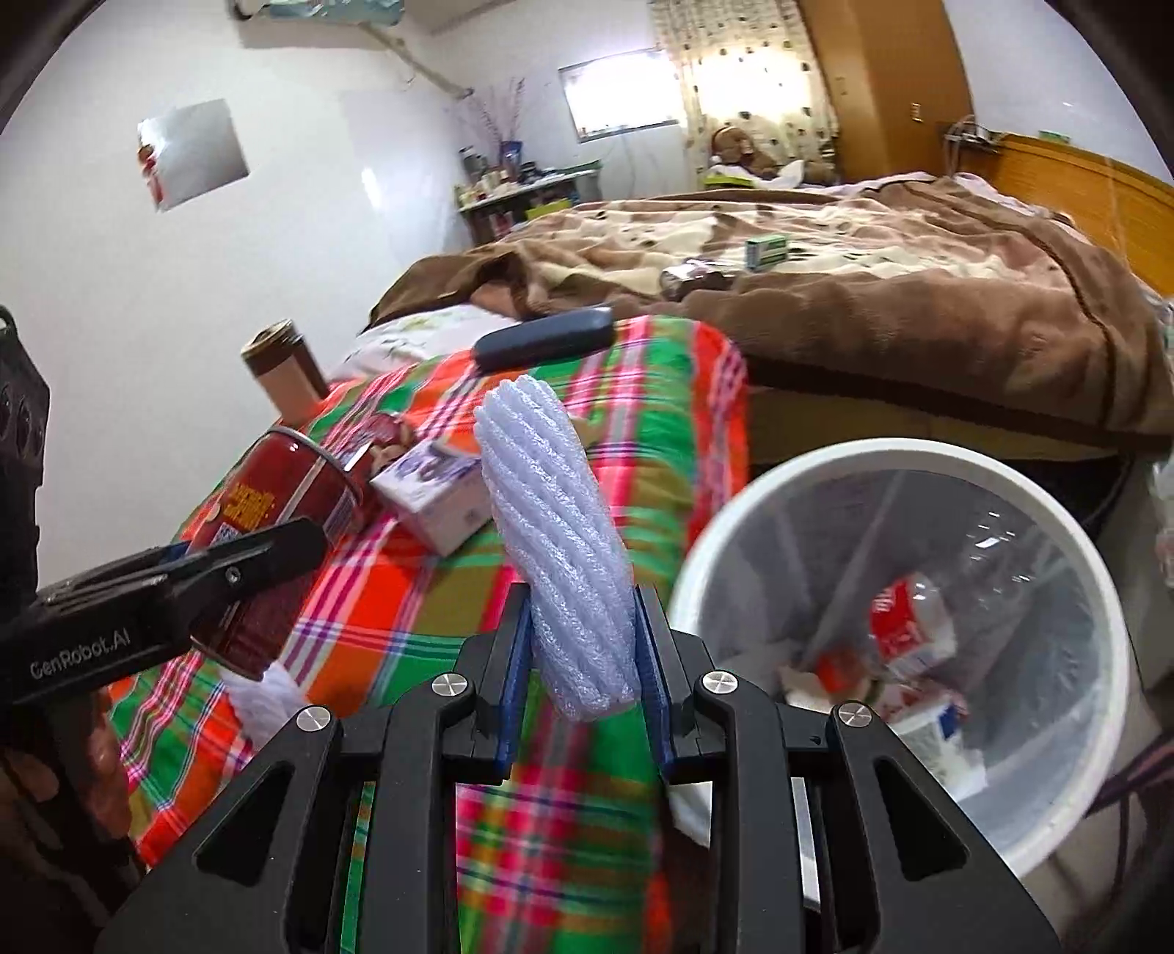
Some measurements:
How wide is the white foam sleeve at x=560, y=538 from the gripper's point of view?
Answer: 28 millimeters wide.
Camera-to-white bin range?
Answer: 238 millimeters from the camera.
